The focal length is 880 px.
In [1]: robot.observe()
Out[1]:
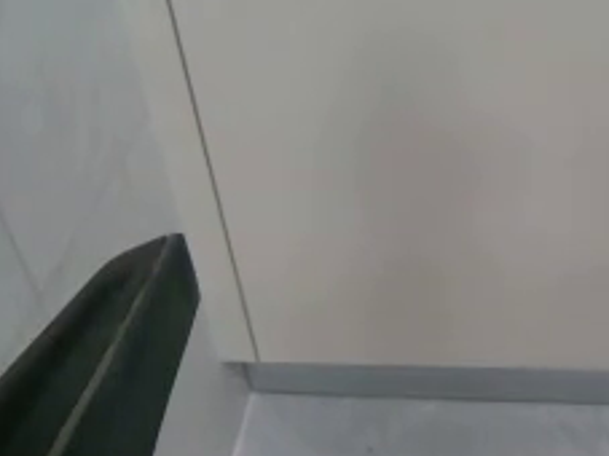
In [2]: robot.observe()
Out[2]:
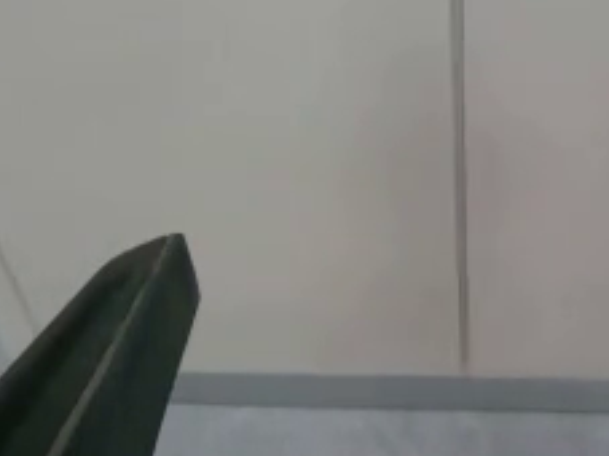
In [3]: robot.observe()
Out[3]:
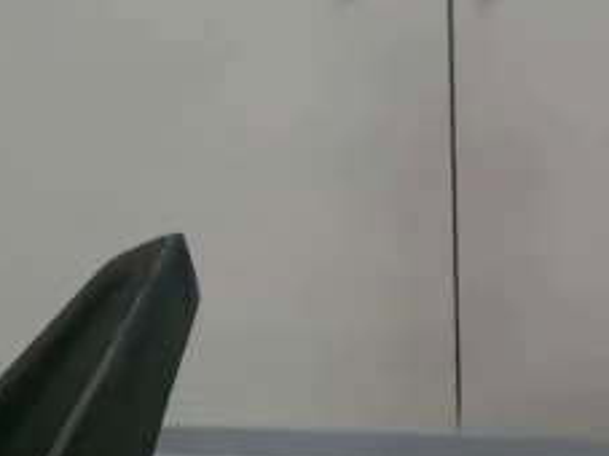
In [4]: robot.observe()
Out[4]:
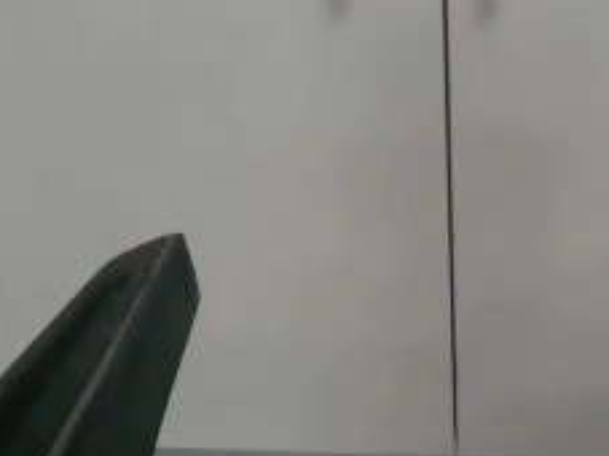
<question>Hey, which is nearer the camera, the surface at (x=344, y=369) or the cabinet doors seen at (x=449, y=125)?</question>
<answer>The cabinet doors seen at (x=449, y=125)</answer>
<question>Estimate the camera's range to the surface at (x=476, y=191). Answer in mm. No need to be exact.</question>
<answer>554 mm</answer>
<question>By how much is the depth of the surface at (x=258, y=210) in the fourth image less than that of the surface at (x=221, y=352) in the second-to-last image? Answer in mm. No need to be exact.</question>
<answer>133 mm</answer>
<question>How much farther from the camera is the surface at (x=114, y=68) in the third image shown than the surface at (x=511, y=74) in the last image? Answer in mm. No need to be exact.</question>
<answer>79 mm</answer>
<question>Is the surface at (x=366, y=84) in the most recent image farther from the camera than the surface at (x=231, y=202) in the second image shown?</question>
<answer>No</answer>
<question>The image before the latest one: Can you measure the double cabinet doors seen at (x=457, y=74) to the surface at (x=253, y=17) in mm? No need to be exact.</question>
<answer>125 mm</answer>
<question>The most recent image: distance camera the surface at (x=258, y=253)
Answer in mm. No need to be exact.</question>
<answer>620 mm</answer>
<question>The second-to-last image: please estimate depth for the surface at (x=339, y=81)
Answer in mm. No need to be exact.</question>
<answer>553 mm</answer>
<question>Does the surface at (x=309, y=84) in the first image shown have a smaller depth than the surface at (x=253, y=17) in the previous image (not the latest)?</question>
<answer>No</answer>
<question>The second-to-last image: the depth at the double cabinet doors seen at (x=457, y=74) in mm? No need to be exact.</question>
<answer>534 mm</answer>
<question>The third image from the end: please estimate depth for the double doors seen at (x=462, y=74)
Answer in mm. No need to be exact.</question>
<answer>616 mm</answer>
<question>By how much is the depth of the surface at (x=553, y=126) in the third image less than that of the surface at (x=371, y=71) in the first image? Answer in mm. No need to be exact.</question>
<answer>96 mm</answer>
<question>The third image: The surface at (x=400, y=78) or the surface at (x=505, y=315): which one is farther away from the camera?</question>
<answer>The surface at (x=505, y=315)</answer>
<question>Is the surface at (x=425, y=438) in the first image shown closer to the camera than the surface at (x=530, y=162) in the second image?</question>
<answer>No</answer>
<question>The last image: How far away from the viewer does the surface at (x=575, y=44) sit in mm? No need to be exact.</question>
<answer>480 mm</answer>
